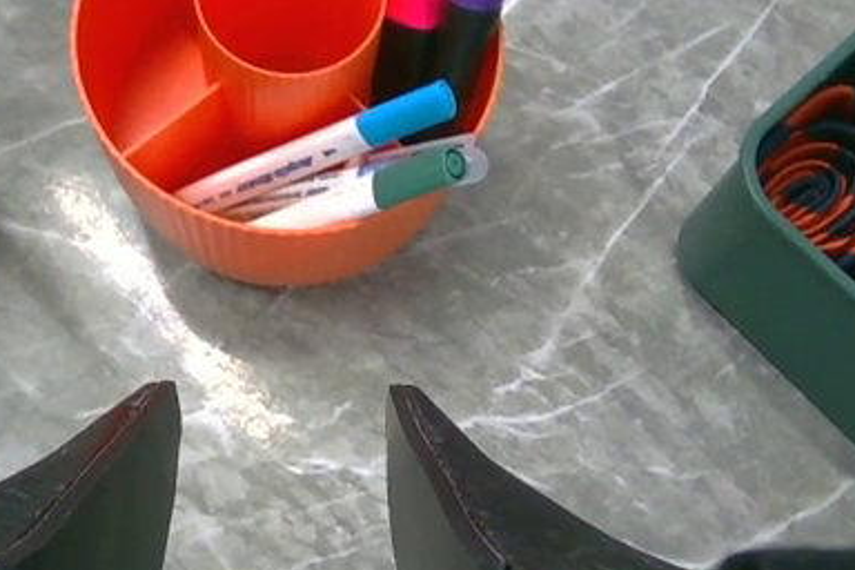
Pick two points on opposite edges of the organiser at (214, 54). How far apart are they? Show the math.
Real size ≈ 10.4 cm
Edge pixels: (78, 85), (373, 61)
Size in pixels = √((373 - 78)² + (85 - 61)²) = 296 px
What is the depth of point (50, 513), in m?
0.090
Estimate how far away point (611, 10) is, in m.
0.420
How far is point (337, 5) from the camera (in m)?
0.308
